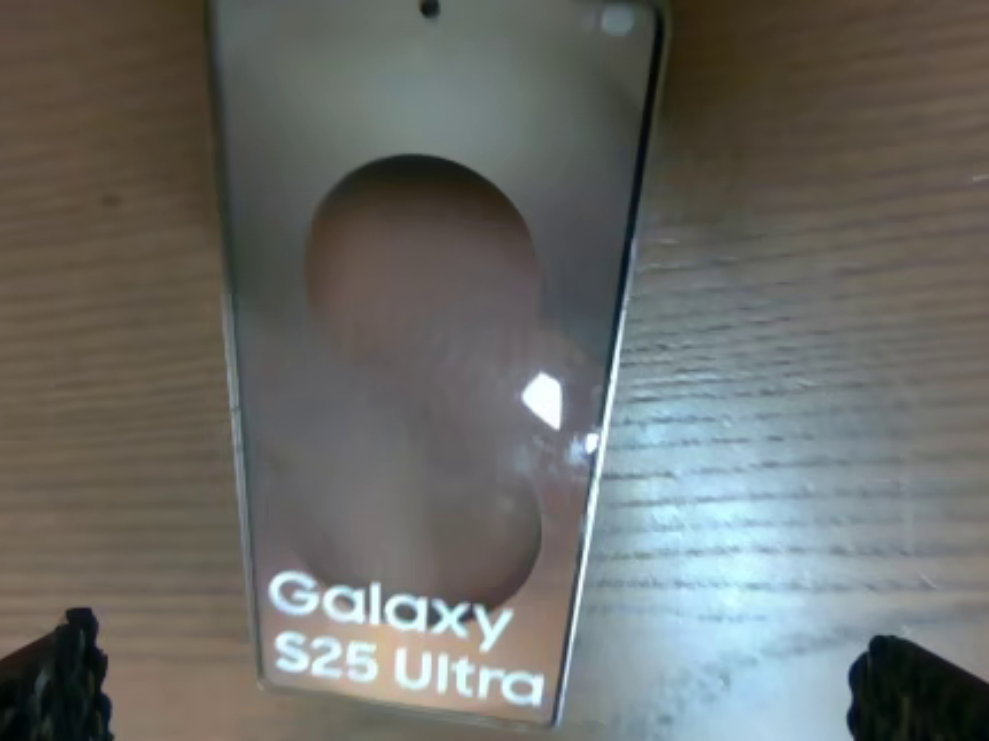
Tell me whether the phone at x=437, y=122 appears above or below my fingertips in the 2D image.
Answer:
In the 2D image, the phone at x=437, y=122 is above the fingertips.
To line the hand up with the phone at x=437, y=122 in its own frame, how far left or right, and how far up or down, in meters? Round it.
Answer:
Go 0.01 meters left and 0.06 meters up.
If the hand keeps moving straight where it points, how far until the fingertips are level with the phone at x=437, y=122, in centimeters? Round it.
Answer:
The phone at x=437, y=122 is 6 centimeters ahead.
